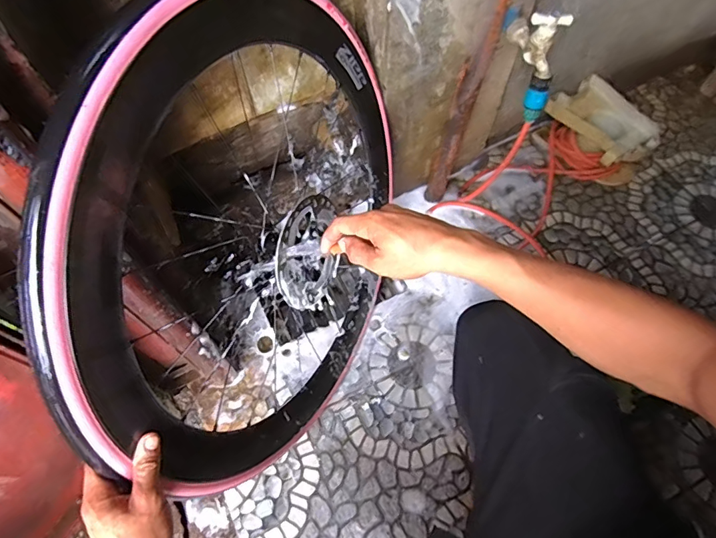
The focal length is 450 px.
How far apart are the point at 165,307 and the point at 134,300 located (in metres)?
0.047

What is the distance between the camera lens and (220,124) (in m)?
0.733

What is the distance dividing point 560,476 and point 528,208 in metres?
0.712

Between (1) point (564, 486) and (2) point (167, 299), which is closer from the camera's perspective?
(1) point (564, 486)

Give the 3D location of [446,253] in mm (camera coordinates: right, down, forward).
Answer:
(87, -16, 440)

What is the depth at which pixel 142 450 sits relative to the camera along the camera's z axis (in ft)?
1.468

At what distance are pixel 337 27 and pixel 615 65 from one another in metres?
0.896

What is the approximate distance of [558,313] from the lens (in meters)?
0.418

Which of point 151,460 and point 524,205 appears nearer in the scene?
point 151,460

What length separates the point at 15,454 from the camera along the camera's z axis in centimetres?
56.5

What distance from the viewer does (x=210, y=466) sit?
545 millimetres

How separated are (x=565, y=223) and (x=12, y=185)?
102.0 centimetres

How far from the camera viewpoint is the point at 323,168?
0.881 m

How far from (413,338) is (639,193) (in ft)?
2.211

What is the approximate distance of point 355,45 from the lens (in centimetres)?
66.8

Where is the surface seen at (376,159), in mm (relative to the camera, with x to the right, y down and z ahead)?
(34, -197, 810)

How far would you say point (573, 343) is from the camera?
0.428 m

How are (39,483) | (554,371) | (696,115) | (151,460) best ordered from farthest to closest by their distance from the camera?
(696,115), (39,483), (554,371), (151,460)

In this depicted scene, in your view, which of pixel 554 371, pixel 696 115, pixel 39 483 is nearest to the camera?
pixel 554 371

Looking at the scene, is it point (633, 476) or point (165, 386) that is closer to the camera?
point (633, 476)

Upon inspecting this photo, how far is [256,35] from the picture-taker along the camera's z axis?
1.650ft

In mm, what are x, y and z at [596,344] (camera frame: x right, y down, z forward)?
(216, 68, 410)

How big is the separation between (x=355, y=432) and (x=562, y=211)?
0.688 m
